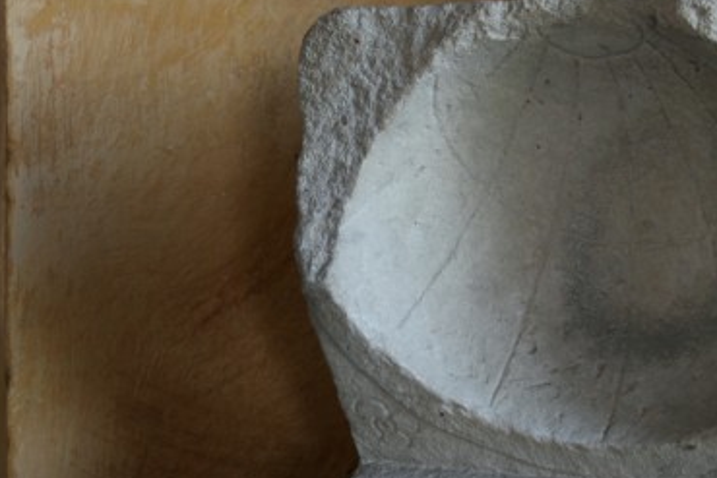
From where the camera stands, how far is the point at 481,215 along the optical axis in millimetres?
1361

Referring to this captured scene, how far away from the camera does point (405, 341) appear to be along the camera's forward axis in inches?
51.4

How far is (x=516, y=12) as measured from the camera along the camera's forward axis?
1.22 m

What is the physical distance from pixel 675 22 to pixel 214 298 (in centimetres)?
71

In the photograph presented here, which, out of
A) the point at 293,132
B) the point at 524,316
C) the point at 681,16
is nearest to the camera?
the point at 681,16

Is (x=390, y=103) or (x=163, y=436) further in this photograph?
(x=163, y=436)

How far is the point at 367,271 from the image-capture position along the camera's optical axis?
130cm

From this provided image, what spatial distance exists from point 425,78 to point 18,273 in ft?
2.02

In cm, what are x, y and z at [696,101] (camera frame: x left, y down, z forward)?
(-30, -12, 128)

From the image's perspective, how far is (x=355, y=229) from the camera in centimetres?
129

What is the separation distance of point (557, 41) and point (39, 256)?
0.68 meters

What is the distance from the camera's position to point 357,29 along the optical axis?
129cm

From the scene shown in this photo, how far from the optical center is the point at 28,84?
163 cm

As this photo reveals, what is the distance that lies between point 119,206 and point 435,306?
0.48 m

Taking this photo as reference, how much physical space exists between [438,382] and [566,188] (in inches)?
8.9

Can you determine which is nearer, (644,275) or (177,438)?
(644,275)

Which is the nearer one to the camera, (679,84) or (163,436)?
(679,84)

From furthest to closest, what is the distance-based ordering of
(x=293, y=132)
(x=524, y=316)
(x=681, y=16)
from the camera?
(x=293, y=132)
(x=524, y=316)
(x=681, y=16)

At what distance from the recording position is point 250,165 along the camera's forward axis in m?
1.67

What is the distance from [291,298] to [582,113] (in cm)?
48

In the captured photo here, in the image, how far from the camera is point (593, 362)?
134 cm

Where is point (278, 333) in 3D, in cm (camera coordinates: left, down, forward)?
(10, 11, 168)

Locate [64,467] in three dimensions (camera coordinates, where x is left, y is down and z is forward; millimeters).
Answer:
(341, 266, 1649)
